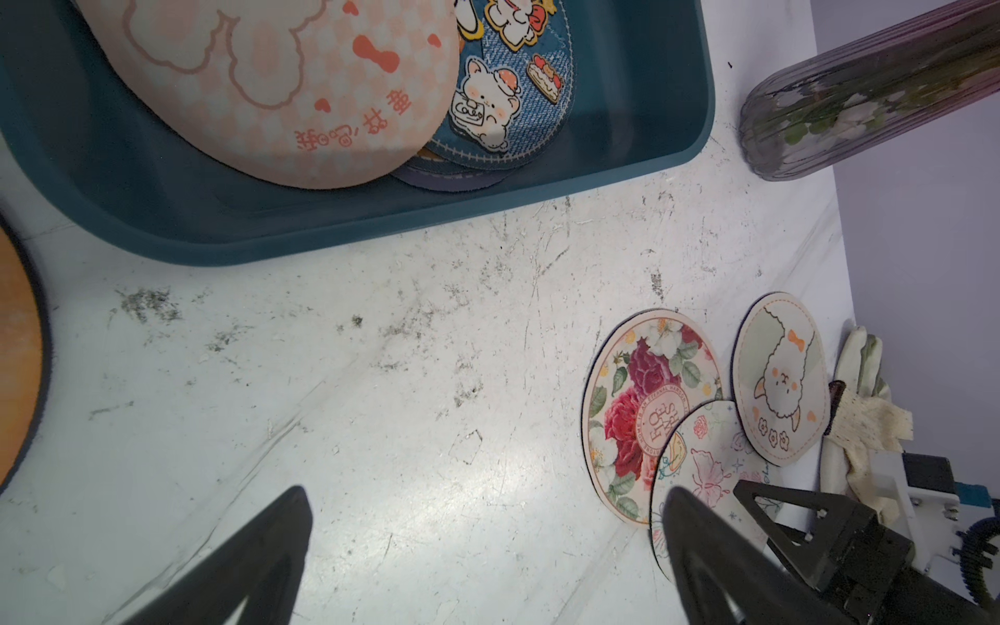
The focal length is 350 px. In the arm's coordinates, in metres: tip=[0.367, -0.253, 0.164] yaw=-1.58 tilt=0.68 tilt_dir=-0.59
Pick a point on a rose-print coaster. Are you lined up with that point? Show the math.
Rose-print coaster: pixel (654, 374)
Spot straight below the gripper: (405, 410)
Error right in the picture: about 0.218 m
Error up in the picture: about 0.013 m
Picture right, in the arm's axes = (cos(yaw), sin(yaw)) = (cos(-1.58), sin(-1.58)) = (-0.009, -1.000)
Picture up, in the arm's axes = (-sin(yaw), cos(yaw)) = (1.000, -0.009)
Move = error right * picture right + error up * picture up = 0.218 * (-0.009, -1.000) + 0.013 * (1.000, -0.009) = (0.011, -0.218) m
Target = tip + move = (0.367, -0.253) + (0.011, -0.218) = (0.378, -0.471) m
Length of the move = sqrt(0.011^2 + (-0.218)^2) = 0.218 m
Lined up (within 0.02 m)? 0.218 >= 0.02, so no
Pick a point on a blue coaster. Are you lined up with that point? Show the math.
Blue coaster: pixel (512, 100)
Spot straight below the gripper: (405, 410)
Error right in the picture: about 0.065 m
Error up in the picture: about 0.199 m
Picture right, in the arm's axes = (cos(yaw), sin(yaw)) = (cos(-1.58), sin(-1.58)) = (-0.009, -1.000)
Picture up, in the arm's axes = (-sin(yaw), cos(yaw)) = (1.000, -0.009)
Move = error right * picture right + error up * picture up = 0.065 * (-0.009, -1.000) + 0.199 * (1.000, -0.009) = (0.198, -0.067) m
Target = tip + move = (0.367, -0.253) + (0.198, -0.067) = (0.565, -0.320) m
Length of the move = sqrt(0.198^2 + (-0.067)^2) = 0.209 m
Lined up (within 0.02 m)? 0.209 >= 0.02, so no
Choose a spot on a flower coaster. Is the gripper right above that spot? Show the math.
Flower coaster: pixel (710, 457)
Spot straight below the gripper: (405, 410)
Error right in the picture: about 0.292 m
Error up in the picture: about -0.064 m
Picture right, in the arm's axes = (cos(yaw), sin(yaw)) = (cos(-1.58), sin(-1.58)) = (-0.009, -1.000)
Picture up, in the arm's axes = (-sin(yaw), cos(yaw)) = (1.000, -0.009)
Move = error right * picture right + error up * picture up = 0.292 * (-0.009, -1.000) + (-0.064) * (1.000, -0.009) = (-0.067, -0.291) m
Target = tip + move = (0.367, -0.253) + (-0.067, -0.291) = (0.300, -0.544) m
Length of the move = sqrt((-0.067)^2 + (-0.291)^2) = 0.299 m
Lined up (within 0.02 m)? 0.299 >= 0.02, so no
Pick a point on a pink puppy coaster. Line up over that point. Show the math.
Pink puppy coaster: pixel (307, 89)
Spot straight below the gripper: (405, 410)
Error right in the picture: about -0.061 m
Error up in the picture: about 0.169 m
Picture right, in the arm's axes = (cos(yaw), sin(yaw)) = (cos(-1.58), sin(-1.58)) = (-0.009, -1.000)
Picture up, in the arm's axes = (-sin(yaw), cos(yaw)) = (1.000, -0.009)
Move = error right * picture right + error up * picture up = -0.061 * (-0.009, -1.000) + 0.169 * (1.000, -0.009) = (0.170, 0.059) m
Target = tip + move = (0.367, -0.253) + (0.170, 0.059) = (0.537, -0.194) m
Length of the move = sqrt(0.170^2 + 0.059^2) = 0.180 m
Already lined up (within 0.02 m)? 0.180 >= 0.02, so no
